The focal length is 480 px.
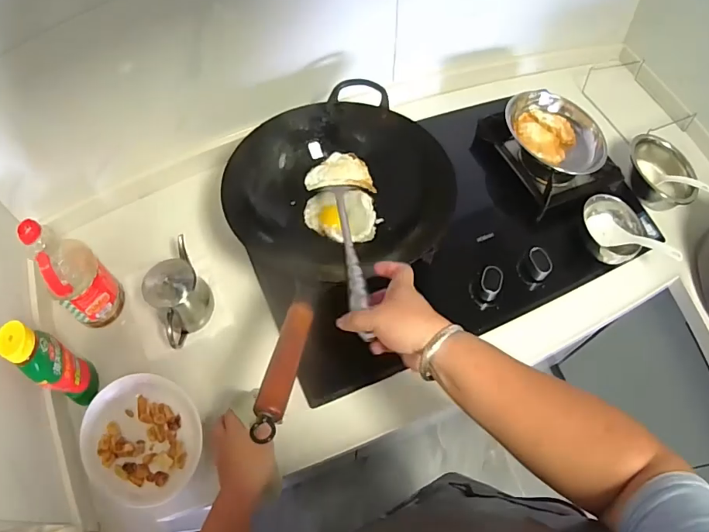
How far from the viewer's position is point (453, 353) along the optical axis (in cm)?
41.3

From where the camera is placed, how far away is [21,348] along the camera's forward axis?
50.4 cm

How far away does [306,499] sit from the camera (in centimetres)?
128.9

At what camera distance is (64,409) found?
68.4cm

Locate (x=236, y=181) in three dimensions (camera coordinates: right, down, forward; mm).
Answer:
(-172, -128, 686)

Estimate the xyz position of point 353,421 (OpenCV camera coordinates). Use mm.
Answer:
(1, 228, 678)

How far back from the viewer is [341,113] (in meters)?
0.774

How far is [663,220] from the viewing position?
86.1cm

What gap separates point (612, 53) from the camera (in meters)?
1.105

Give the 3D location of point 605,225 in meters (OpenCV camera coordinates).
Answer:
(0.471, -0.086, 0.803)

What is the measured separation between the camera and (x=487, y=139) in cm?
91.3

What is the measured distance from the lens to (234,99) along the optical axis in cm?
80.9

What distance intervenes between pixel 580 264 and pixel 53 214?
1017 millimetres

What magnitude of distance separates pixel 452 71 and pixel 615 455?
89.7 centimetres
